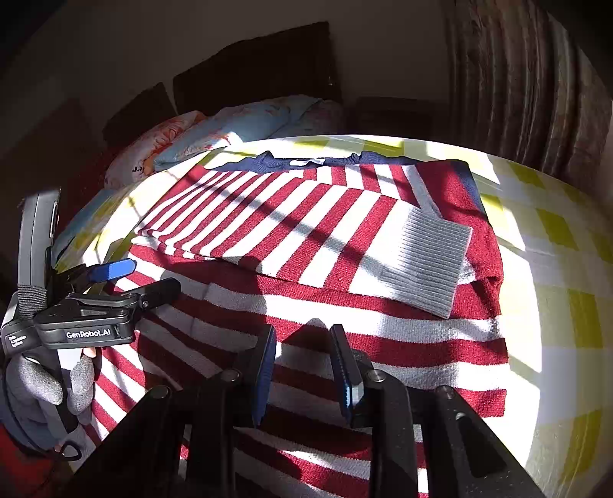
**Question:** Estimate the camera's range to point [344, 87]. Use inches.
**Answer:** 47.9 in

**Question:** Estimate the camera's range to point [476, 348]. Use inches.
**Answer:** 4.2 in

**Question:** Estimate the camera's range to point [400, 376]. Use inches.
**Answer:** 4.4 in

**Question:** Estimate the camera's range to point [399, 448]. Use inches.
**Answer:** 1.7 in

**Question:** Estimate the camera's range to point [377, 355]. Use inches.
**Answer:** 4.8 in

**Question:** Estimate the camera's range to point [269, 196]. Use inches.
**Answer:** 8.7 in

